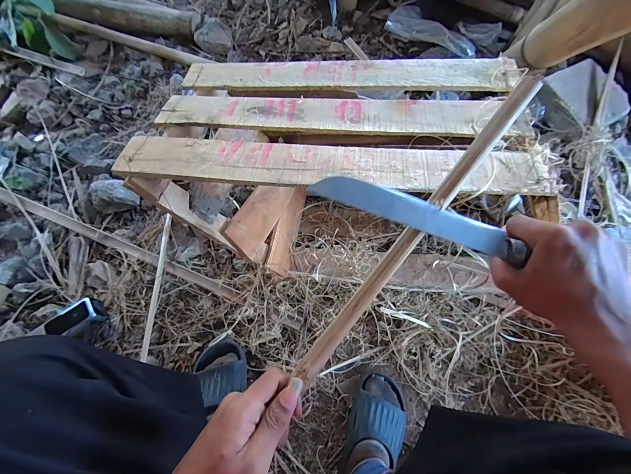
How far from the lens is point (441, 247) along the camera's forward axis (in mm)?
664

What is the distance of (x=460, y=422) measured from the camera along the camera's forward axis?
0.435m

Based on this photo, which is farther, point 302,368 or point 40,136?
point 40,136

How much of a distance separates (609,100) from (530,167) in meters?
0.760

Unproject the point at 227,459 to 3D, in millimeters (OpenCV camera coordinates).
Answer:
(-63, 158, 211)

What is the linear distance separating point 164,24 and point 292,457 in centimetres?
129.4

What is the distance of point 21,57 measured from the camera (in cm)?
95.5

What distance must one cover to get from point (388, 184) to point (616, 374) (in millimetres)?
278

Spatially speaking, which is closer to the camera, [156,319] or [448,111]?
[448,111]

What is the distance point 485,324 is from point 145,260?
77.4cm

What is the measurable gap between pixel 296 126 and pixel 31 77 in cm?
105.0

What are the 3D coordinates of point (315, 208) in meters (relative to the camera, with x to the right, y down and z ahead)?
(0.000, -0.071, 0.750)

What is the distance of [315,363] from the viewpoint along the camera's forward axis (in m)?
0.256

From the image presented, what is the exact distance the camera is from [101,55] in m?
1.034

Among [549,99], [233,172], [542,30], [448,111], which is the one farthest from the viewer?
[549,99]

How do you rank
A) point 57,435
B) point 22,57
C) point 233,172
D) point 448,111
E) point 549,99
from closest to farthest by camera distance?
point 57,435 < point 233,172 < point 448,111 < point 549,99 < point 22,57

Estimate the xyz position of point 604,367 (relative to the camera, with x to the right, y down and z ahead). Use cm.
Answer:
(22.0, 9.9, 22.7)

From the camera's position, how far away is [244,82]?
555mm

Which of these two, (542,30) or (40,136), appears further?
(40,136)

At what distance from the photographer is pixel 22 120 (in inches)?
34.64

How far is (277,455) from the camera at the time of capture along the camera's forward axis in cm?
57.5

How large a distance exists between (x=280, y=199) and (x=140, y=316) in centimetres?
40.9

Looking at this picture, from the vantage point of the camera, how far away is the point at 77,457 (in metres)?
0.238
